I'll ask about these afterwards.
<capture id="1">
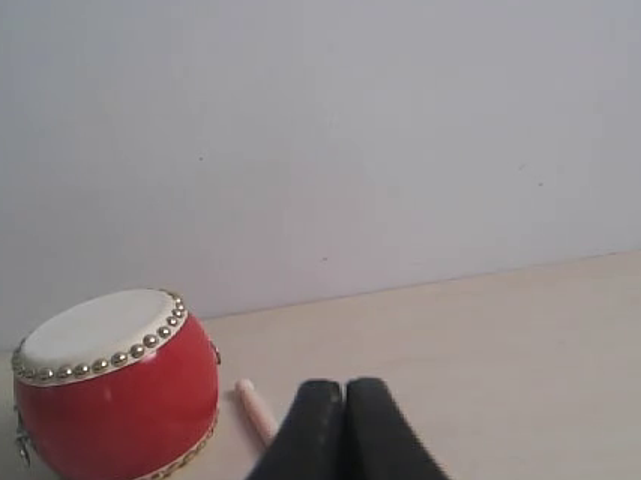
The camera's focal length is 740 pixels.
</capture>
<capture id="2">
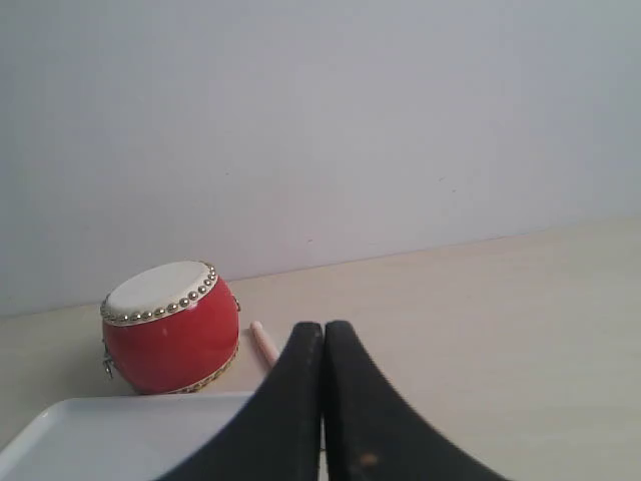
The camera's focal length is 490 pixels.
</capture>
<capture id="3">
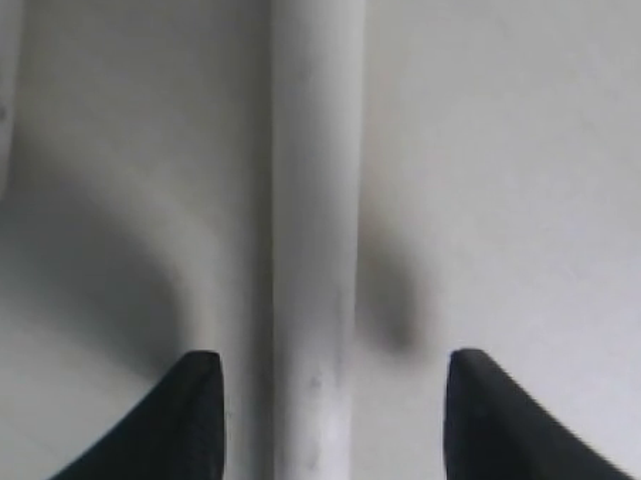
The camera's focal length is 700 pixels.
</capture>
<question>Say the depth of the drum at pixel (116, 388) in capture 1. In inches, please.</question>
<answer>Roughly 19.6 inches</answer>
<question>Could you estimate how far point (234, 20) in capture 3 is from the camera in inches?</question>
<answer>Roughly 4.2 inches</answer>
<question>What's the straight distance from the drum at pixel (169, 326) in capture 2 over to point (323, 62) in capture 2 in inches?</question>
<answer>Roughly 13.9 inches</answer>
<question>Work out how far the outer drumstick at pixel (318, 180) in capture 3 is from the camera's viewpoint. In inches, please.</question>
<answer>Roughly 4.6 inches</answer>
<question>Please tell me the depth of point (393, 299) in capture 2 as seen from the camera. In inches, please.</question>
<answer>Roughly 23.7 inches</answer>
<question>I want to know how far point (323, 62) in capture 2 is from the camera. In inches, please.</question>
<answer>Roughly 23.7 inches</answer>
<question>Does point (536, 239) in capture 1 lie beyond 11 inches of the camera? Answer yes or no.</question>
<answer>Yes</answer>
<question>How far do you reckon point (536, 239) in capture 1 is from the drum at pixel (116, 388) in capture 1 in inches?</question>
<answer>Roughly 15.4 inches</answer>
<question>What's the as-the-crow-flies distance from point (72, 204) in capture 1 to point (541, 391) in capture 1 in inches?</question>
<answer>Roughly 17.7 inches</answer>
